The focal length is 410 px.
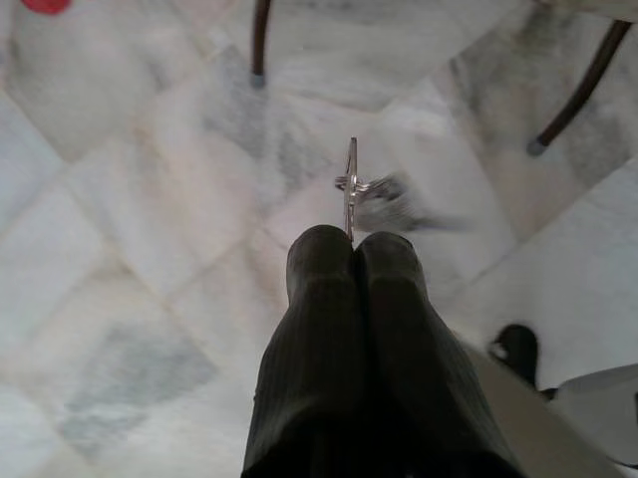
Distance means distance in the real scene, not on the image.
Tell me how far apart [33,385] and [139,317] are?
191 mm

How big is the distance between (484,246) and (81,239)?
2.103 feet

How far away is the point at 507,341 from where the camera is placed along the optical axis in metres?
0.631

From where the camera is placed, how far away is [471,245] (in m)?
0.647

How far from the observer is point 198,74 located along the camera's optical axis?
0.648 metres

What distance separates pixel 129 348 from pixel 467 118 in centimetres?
65.3

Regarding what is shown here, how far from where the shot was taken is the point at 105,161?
2.087ft

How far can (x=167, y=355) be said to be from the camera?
0.623 m

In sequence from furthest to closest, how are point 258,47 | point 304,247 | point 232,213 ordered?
point 232,213
point 258,47
point 304,247

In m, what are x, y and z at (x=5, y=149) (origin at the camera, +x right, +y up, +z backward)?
(-0.499, 0.141, -0.631)

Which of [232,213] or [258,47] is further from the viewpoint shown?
[232,213]

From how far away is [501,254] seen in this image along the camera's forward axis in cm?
64.9

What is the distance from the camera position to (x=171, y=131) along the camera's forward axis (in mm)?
642

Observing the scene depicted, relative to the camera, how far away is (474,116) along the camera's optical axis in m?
0.658

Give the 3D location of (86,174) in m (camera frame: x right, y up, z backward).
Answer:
(-0.373, 0.102, -0.634)

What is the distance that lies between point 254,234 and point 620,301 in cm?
60.4

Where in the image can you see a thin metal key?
(351, 189)
